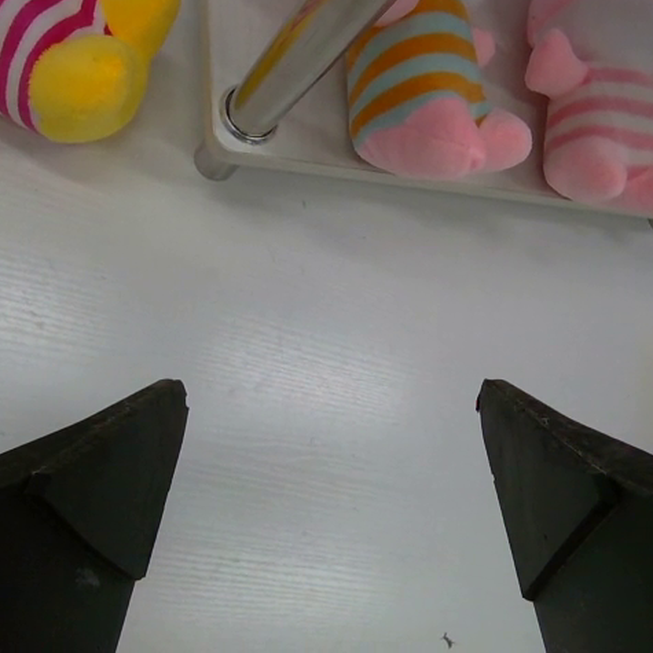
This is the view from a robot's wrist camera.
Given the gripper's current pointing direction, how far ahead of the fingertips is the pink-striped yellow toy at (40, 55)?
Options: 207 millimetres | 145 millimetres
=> 145 millimetres
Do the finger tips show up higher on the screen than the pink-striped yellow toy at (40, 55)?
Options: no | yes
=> no
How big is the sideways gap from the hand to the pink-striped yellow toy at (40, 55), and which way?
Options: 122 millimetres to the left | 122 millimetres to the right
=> 122 millimetres to the left
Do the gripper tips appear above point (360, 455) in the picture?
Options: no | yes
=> yes
